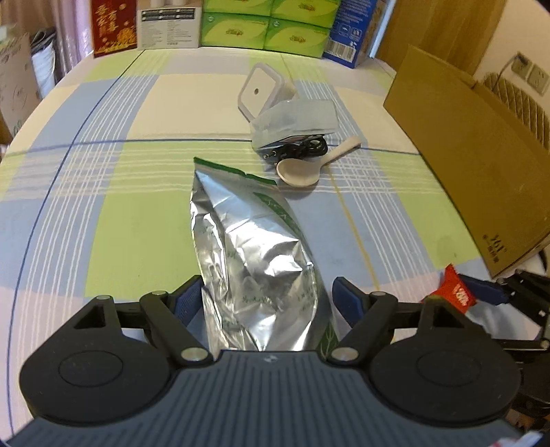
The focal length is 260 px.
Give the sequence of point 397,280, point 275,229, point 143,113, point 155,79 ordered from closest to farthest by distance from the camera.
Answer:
point 275,229 < point 397,280 < point 143,113 < point 155,79

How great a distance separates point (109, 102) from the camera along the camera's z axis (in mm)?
269

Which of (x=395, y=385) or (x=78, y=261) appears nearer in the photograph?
(x=395, y=385)

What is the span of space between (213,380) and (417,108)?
403 mm

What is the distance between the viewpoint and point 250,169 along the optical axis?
0.24 meters

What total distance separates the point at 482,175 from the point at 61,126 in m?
0.52

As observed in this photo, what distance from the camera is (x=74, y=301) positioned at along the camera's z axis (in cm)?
13.4

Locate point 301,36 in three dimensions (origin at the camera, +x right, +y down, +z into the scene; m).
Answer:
(0.064, -0.379, 0.431)

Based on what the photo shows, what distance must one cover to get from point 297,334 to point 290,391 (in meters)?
0.07

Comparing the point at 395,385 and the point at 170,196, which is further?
the point at 170,196

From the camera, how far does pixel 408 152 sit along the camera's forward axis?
1.046ft

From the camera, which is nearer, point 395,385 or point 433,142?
point 395,385

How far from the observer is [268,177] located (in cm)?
23.6

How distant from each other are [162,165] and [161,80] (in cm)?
19.3

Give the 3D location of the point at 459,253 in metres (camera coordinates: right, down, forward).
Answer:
(0.206, 0.037, 0.223)

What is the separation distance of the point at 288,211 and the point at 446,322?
0.11 meters

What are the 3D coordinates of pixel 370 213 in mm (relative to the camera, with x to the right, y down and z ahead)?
(95, -6, 231)

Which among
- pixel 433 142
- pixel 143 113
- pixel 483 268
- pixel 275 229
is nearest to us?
pixel 275 229

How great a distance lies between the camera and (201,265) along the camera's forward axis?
13.5cm

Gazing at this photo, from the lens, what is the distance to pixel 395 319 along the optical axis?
3.49 inches

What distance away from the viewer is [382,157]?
293mm

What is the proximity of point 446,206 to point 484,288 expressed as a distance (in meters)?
0.14

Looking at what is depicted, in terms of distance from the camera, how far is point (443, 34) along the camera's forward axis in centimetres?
52.5
